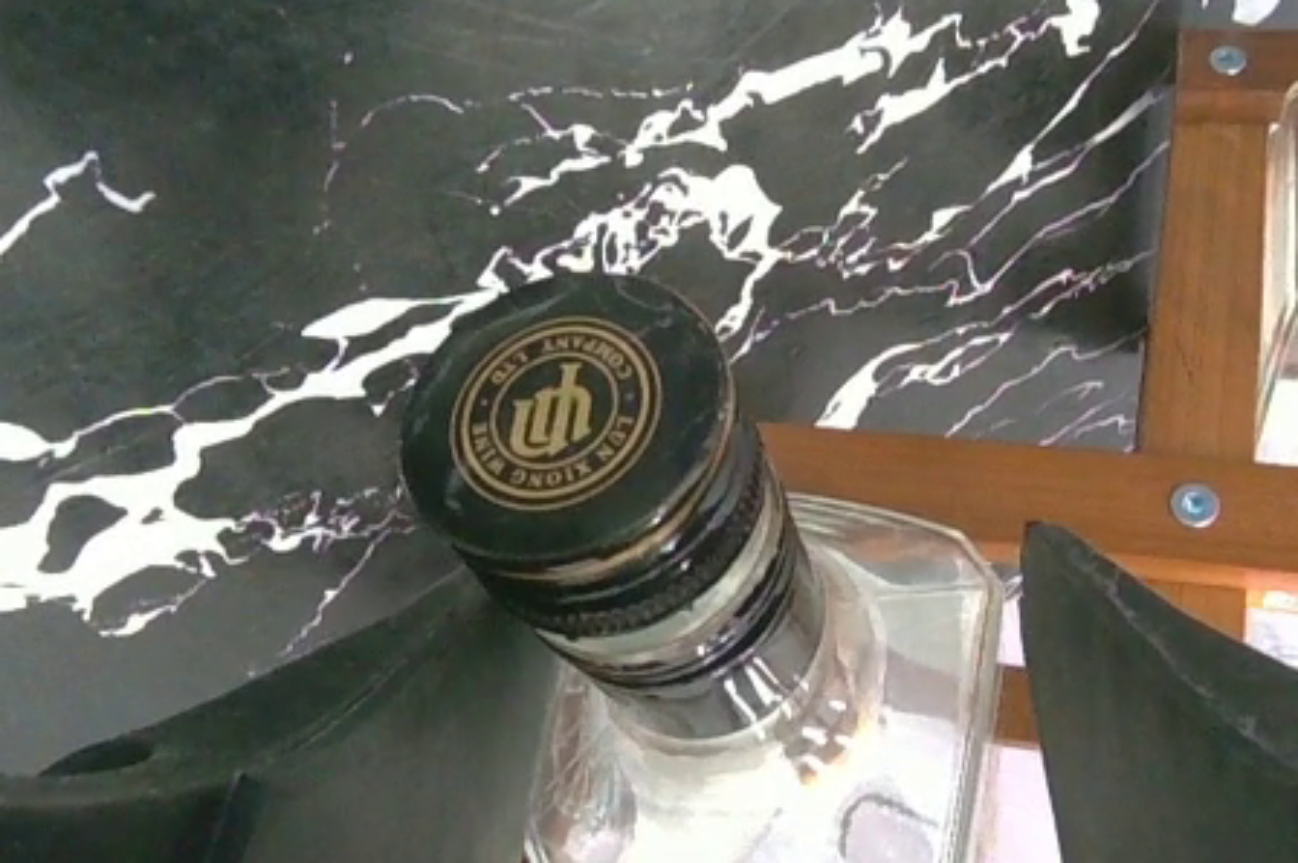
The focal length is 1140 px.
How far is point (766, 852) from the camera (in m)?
0.15
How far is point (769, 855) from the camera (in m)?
0.15
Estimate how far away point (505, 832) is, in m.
0.12
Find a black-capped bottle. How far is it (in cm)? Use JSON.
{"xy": [772, 716], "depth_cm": 13.7}
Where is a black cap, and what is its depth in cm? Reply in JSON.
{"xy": [578, 450], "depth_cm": 9.3}
